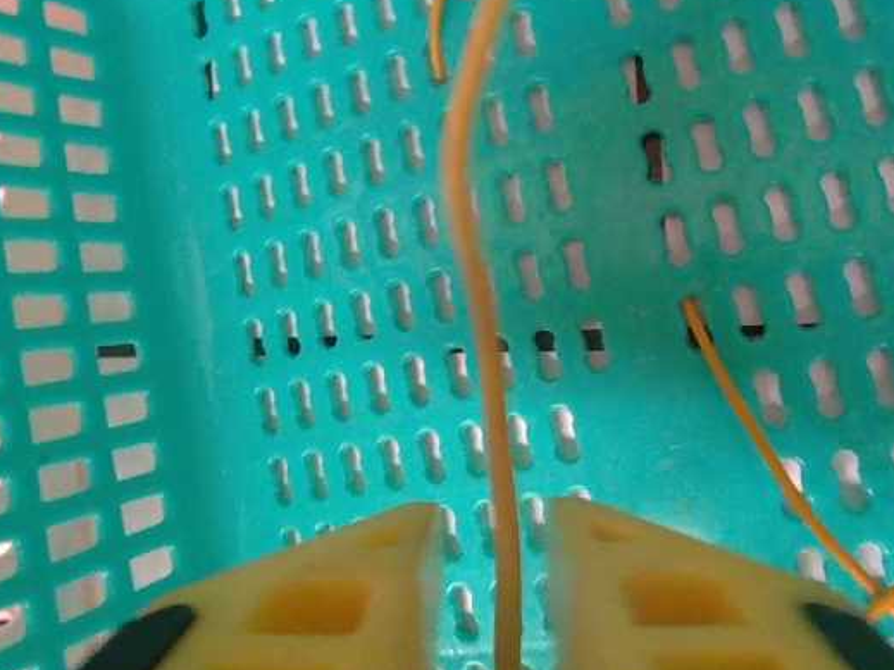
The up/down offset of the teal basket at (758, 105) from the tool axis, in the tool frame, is 4.7cm up.
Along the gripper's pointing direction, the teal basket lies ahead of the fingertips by 5.3cm.
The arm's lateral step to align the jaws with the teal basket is 4.7cm to the right.
